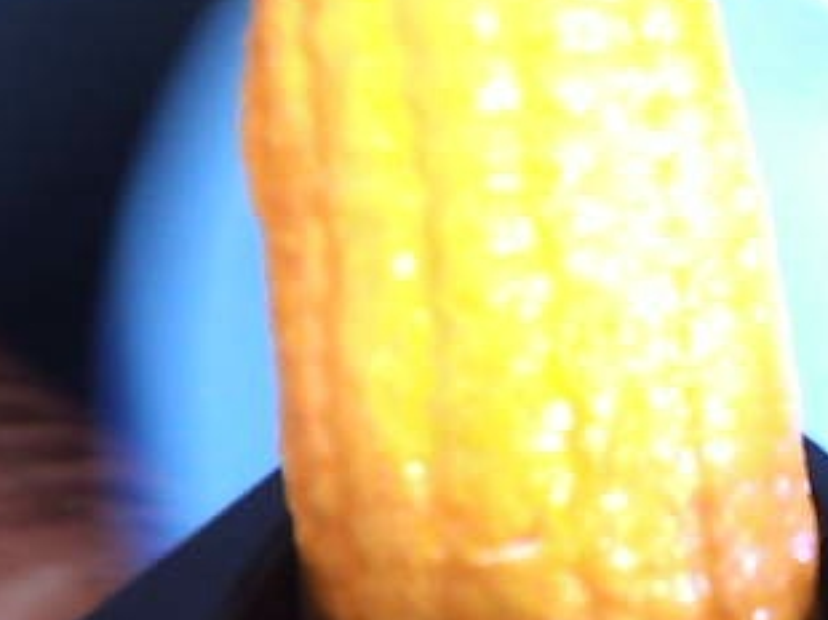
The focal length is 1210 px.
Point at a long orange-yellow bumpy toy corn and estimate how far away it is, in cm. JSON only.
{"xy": [546, 452], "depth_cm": 8.6}
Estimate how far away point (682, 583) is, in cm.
8.6
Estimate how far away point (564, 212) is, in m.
0.089
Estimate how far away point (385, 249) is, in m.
0.091
